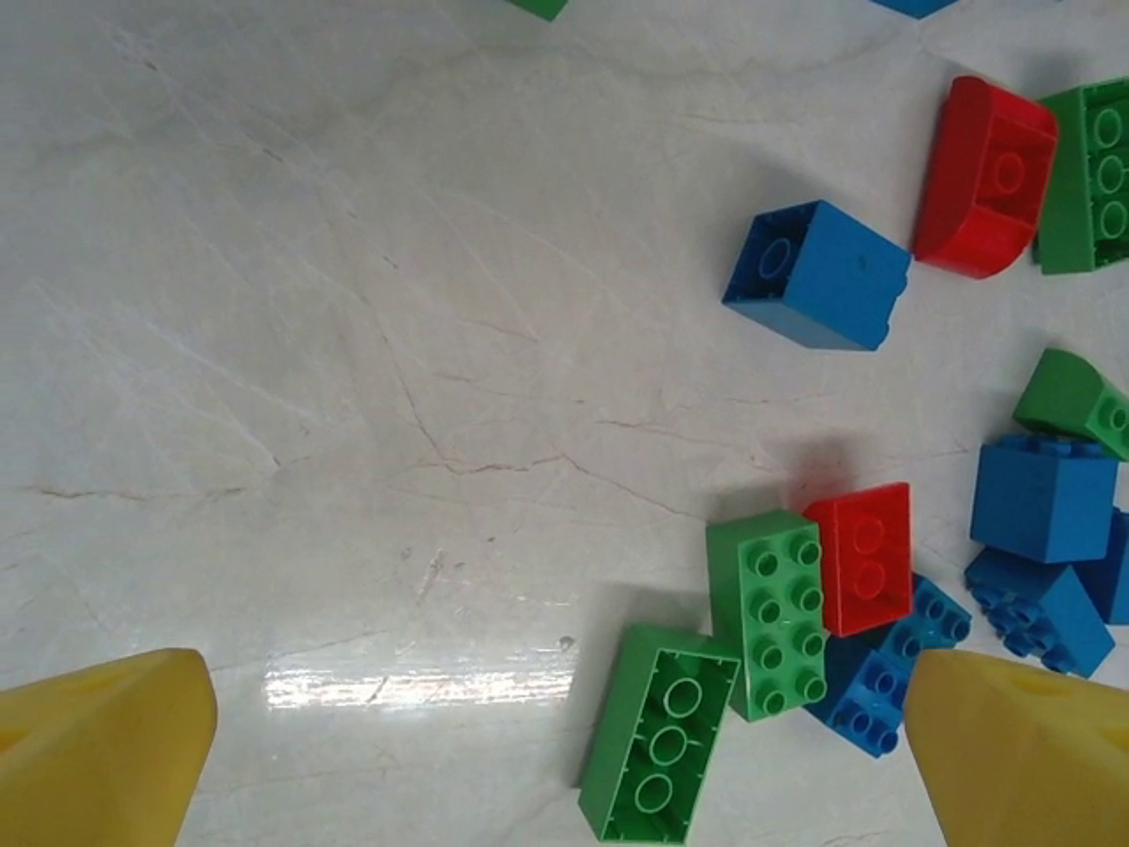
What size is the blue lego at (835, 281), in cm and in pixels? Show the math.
True size ≈ 4.8 cm
Opposite edges: (745, 246), (893, 304)
Size in pixels = √((893 − 745)² + (304 − 246)²) = 159 px
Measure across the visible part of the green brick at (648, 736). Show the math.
True size ≈ 3.6 cm
Opposite edges: (601, 722), (710, 755)
Size in pixels = √((710 − 601)² + (755 − 722)²) = 114 px
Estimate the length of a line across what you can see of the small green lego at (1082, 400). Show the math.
True size ≈ 2.6 cm
Opposite edges: (1071, 435), (1093, 368)
Size in pixels = √((1093 − 1071)² + (435 − 368)²) = 71 px
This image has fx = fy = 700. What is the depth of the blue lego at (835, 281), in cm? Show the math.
Depth = focal length × true size / size in pixels = 700 × 4.8 / 159 = 21.1 cm
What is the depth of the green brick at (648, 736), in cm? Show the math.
Depth = focal length × true size / size in pixels = 700 × 3.6 / 114 = 22.1 cm
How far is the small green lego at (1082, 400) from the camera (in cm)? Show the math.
Depth = focal length × true size / size in pixels = 700 × 2.6 / 71 = 25.6 cm
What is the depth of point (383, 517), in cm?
19.8
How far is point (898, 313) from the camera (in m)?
0.25
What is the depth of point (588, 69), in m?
0.20
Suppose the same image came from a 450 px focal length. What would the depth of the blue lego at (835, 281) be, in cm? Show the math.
Depth = focal length × true size / size in pixels = 450 × 4.8 / 159 = 13.6 cm
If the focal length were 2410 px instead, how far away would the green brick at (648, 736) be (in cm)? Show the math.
Depth = focal length × true size / size in pixels = 2410 × 3.6 / 114 = 76.1 cm
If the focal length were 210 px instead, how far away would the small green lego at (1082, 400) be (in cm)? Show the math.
Depth = focal length × true size / size in pixels = 210 × 2.6 / 71 = 7.7 cm
